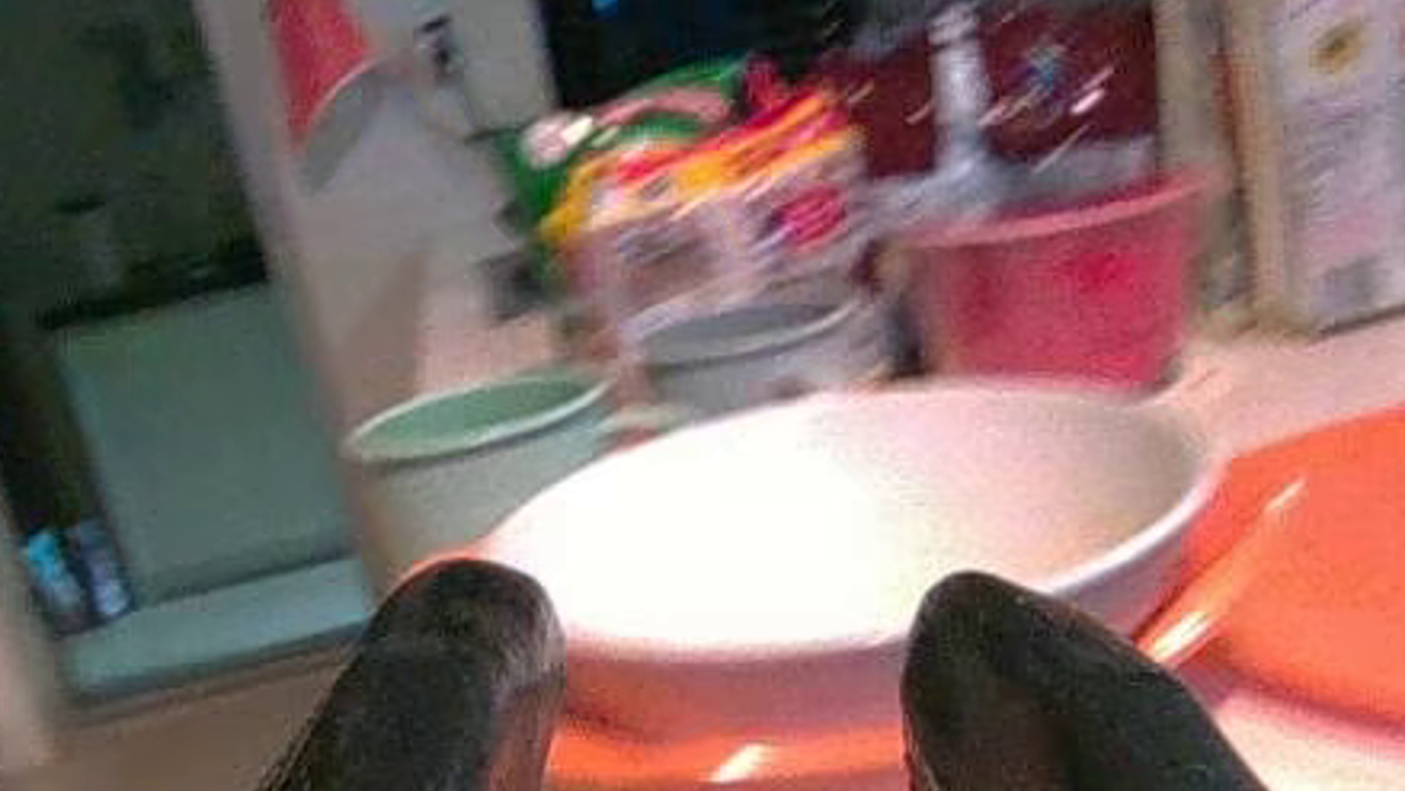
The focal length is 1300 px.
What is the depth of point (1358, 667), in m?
0.29
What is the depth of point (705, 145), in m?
0.63
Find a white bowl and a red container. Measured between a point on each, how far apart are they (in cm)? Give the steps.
White bowl: at (734, 571), depth ≈ 35.2 cm
Red container: at (1070, 286), depth ≈ 51.7 cm
Offset across the image ≈ 18.1 cm
Depth offset = 51.7 - 35.2 = 16.5 cm
Total distance = √(offset across the image² + depth offset²) = √(18.1² + 16.5²) = 24.5 cm
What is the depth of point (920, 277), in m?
0.56
